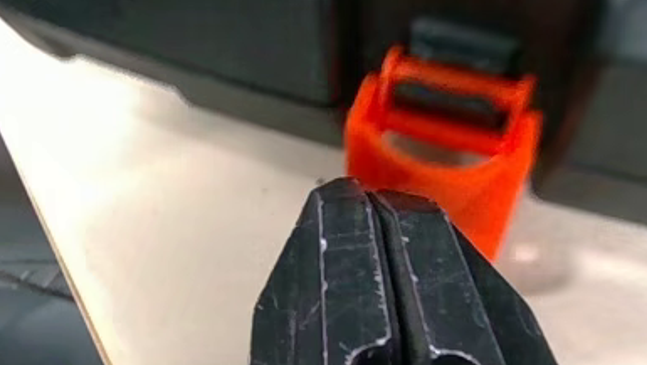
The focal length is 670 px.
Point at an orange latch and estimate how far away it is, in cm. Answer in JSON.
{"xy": [441, 142], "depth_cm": 9.6}
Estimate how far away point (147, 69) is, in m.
0.132
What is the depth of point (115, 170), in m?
0.154
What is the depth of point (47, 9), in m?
0.118
